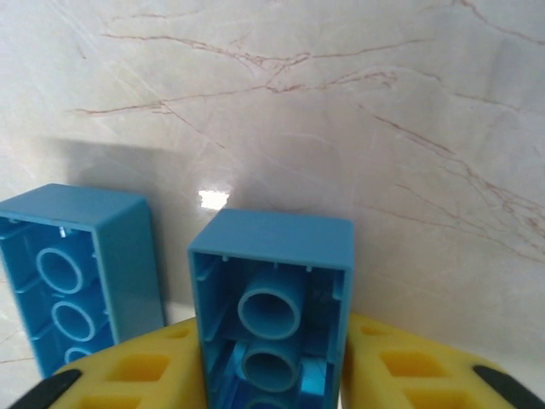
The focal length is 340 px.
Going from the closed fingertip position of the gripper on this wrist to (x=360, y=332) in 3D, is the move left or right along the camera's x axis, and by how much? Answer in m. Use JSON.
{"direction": "right", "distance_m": 0.020}

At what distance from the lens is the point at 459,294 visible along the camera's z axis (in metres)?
0.080

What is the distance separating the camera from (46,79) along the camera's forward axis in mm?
87

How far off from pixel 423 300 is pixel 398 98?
49mm

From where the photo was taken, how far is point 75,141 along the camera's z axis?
0.092m

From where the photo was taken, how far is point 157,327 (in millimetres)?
101

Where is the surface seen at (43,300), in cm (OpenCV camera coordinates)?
(-6.4, 2.7, 9.3)

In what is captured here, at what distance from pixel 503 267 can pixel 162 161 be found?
85 mm

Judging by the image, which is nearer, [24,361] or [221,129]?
[221,129]

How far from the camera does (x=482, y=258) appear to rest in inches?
2.95

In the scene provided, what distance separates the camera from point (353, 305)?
0.089 m

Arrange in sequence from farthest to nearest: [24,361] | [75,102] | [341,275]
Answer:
[24,361] > [75,102] > [341,275]

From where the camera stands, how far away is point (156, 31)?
75mm

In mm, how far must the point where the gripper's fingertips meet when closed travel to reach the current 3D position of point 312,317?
14

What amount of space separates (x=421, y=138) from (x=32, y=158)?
0.347ft

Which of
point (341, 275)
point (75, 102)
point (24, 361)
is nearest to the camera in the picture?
point (341, 275)

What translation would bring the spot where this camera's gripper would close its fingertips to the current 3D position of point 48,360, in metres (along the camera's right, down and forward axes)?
(-0.066, 0.010, 0.005)

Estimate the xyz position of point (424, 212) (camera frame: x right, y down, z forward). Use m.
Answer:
(0.035, 0.002, 0.074)

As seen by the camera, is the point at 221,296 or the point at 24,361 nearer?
the point at 221,296

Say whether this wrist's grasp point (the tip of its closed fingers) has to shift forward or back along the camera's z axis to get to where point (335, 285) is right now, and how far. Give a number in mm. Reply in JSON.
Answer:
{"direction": "back", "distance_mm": 24}

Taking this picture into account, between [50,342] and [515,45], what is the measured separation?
13.2cm

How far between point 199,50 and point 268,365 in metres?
0.077

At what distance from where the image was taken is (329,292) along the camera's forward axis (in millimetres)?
83

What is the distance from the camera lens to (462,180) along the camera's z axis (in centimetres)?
7.0

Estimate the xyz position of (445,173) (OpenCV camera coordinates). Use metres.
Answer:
(0.037, -0.007, 0.070)

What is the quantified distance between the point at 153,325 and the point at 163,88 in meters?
0.067
